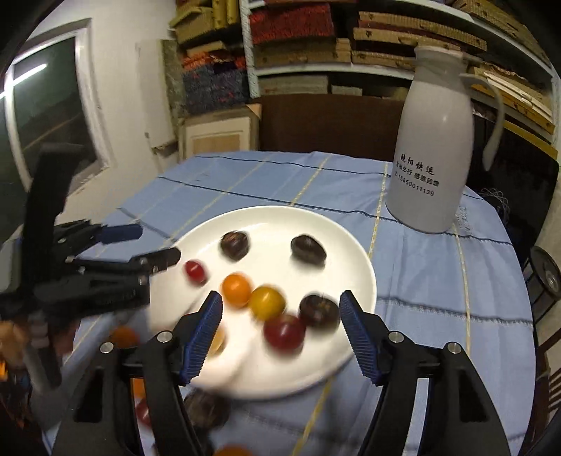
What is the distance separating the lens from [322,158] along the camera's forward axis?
0.543 m

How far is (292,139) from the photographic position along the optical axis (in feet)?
3.583

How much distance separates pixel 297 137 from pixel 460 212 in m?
0.942

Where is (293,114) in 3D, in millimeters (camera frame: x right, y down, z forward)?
(62, -662, 1010)

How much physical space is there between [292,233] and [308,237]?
0.047 metres

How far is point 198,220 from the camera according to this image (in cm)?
37.8

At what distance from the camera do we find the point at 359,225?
32.9 cm

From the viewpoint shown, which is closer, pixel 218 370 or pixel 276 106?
pixel 218 370

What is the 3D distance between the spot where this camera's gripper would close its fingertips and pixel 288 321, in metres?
0.053

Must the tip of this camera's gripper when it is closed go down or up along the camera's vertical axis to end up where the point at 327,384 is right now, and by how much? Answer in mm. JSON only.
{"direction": "down", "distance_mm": 97}

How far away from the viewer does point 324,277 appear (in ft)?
0.820

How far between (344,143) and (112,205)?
55.59 inches

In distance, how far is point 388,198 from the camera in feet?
1.168

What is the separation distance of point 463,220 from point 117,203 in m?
1.598

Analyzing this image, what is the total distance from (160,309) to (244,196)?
28.2cm

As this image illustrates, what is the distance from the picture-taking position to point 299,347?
16.5 centimetres

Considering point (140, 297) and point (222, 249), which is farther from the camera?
point (222, 249)

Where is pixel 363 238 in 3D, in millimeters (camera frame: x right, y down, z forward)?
(120, -1, 306)

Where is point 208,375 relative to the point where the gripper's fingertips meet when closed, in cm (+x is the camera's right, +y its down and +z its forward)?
(-6.6, 8.4, 2.7)

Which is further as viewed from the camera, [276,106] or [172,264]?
[276,106]

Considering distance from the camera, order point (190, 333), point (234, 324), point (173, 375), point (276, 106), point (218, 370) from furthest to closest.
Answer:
point (276, 106) → point (234, 324) → point (218, 370) → point (190, 333) → point (173, 375)

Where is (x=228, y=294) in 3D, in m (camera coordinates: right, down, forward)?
(-0.055, 0.056, 0.212)

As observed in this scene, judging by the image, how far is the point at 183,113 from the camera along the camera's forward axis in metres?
1.286

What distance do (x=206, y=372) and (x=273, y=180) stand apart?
1.313ft

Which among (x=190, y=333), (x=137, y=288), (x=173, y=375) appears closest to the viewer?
(x=173, y=375)

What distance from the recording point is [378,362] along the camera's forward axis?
0.066 meters

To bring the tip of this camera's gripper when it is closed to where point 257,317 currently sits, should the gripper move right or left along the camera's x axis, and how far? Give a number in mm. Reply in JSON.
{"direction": "left", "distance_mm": 24}
